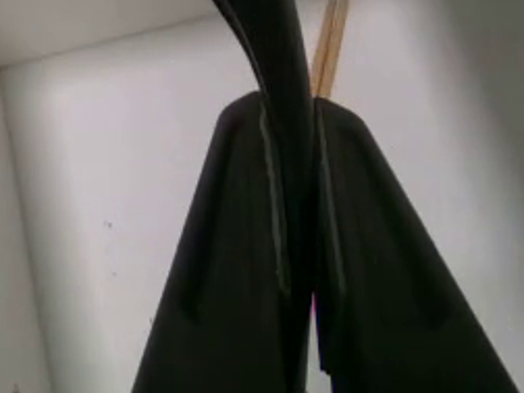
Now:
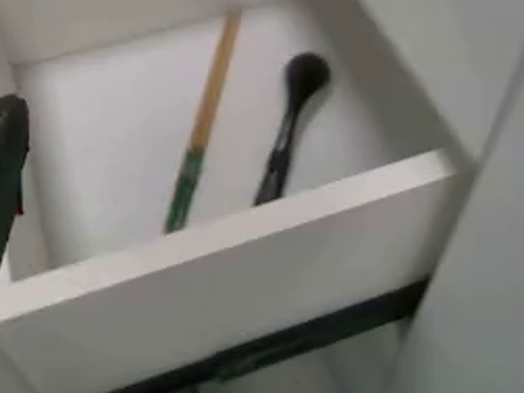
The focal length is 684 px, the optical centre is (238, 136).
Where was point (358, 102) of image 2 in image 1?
[520, 179]
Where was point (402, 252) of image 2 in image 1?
out of view
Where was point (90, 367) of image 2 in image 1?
out of view
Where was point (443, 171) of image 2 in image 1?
out of view
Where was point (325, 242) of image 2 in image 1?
out of view
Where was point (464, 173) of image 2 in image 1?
out of view
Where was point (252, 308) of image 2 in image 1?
out of view
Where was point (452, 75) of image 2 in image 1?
out of view
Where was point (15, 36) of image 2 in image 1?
out of view
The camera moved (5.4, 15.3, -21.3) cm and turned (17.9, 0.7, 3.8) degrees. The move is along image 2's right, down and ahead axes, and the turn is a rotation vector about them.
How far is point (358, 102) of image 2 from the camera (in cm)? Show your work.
In image 1: (520, 179)
Lens distortion: small
Without the rotation = (520, 179) rotated by (-17.9, -0.7, -3.8) degrees = (539, 384)
Shift in y = 384 − 102 = 282 px
Pixels from centre = 384 − 136 = 248 px
Depth = (focal length × move down − pixels from centre × move ahead) ÷ shift = (684 × 15.3 − 248 × (-21.3)) ÷ 282 = (10465.2 − (-5282.4)) ÷ 282 = 15747.6 ÷ 282 = 55.8 cm
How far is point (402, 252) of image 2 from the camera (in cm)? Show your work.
In image 1: out of view, so can't triangulate
Estimated depth ≈ 42.3 cm
